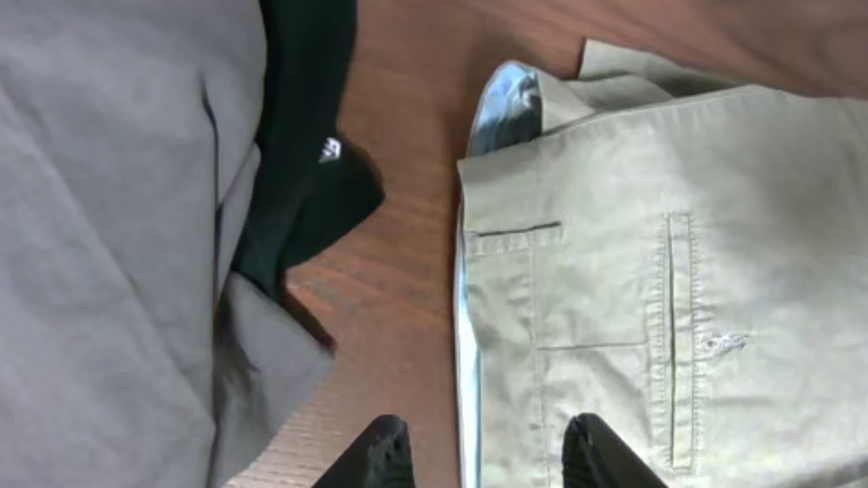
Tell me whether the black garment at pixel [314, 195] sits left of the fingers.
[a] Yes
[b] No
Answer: a
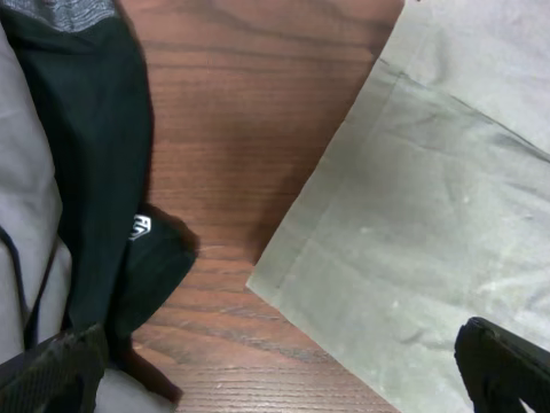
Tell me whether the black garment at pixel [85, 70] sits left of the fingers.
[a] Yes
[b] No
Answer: a
